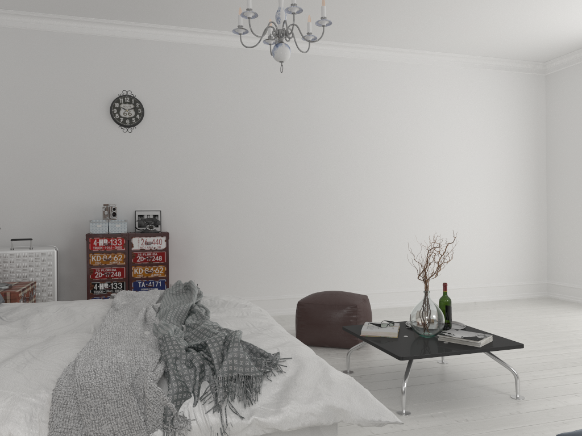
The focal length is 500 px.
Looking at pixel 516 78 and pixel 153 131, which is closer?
pixel 153 131

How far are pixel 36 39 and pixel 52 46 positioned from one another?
14 cm

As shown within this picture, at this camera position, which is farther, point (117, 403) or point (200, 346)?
point (200, 346)

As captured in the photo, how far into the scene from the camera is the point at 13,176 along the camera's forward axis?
4771 mm

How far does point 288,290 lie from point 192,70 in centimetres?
257

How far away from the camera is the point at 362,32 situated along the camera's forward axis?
210 inches

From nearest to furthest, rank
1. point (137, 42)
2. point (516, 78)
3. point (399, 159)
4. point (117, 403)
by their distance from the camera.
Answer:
point (117, 403)
point (137, 42)
point (399, 159)
point (516, 78)

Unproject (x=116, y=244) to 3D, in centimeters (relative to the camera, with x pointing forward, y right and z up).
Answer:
(477, -165, -25)

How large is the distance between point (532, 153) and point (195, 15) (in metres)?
4.51

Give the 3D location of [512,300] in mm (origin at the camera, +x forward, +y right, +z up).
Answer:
(6300, 2774, -1034)

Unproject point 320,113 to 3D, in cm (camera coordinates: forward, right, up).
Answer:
(567, 33, 118)

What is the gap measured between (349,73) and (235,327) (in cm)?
404

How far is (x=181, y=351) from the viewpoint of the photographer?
6.02 ft

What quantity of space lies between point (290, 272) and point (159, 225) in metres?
1.51

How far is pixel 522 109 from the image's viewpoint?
21.2 feet

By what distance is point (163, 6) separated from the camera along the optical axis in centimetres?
465

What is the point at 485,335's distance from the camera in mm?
2987

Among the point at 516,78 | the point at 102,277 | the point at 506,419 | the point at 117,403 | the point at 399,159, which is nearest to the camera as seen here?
the point at 117,403

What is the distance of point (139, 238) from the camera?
190 inches

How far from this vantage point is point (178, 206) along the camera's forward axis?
5.21m

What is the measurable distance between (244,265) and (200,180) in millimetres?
1018

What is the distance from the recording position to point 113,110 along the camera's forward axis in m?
5.00

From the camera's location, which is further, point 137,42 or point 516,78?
point 516,78
